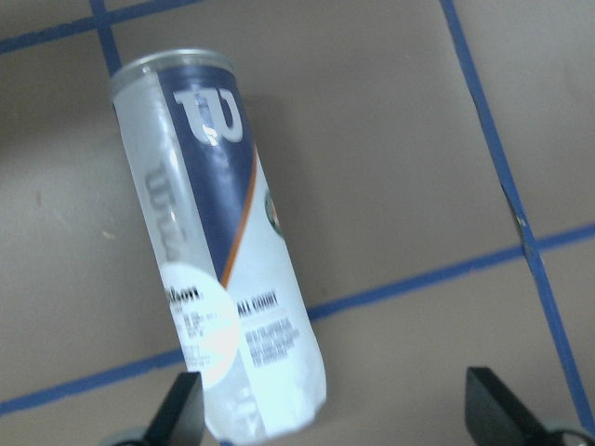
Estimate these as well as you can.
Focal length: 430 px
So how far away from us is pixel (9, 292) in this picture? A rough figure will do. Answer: 29cm
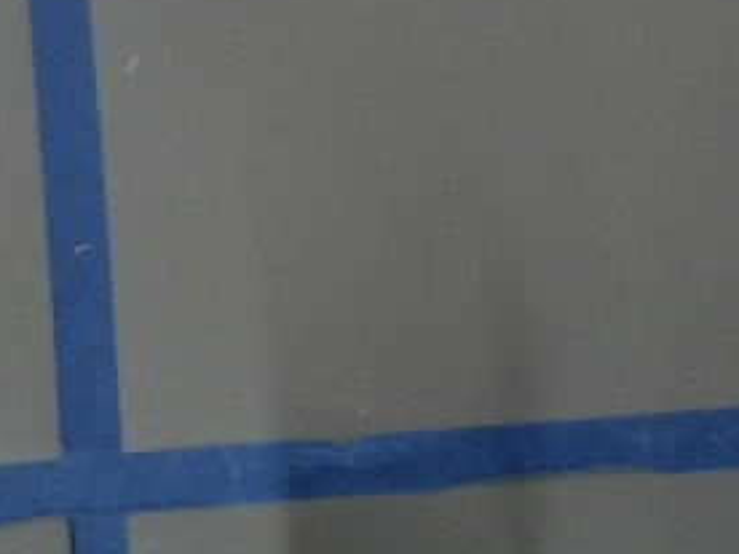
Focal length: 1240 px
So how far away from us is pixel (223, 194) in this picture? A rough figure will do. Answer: 20cm
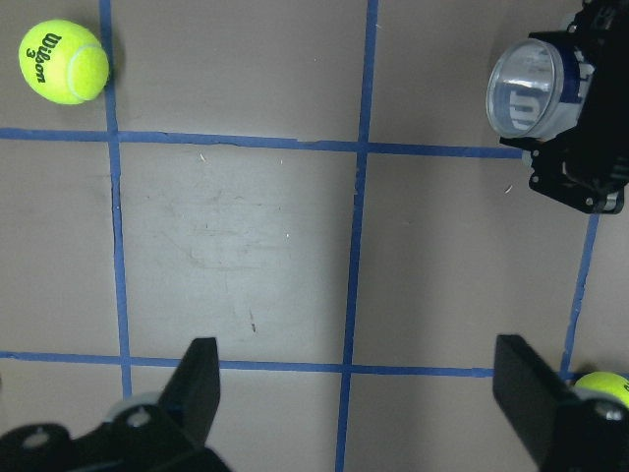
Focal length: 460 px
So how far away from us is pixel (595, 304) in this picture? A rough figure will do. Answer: 49cm
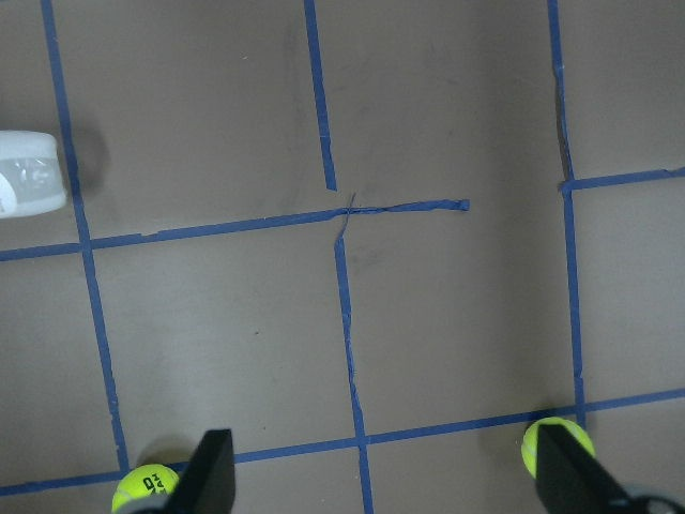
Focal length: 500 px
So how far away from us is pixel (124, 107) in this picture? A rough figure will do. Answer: 47cm
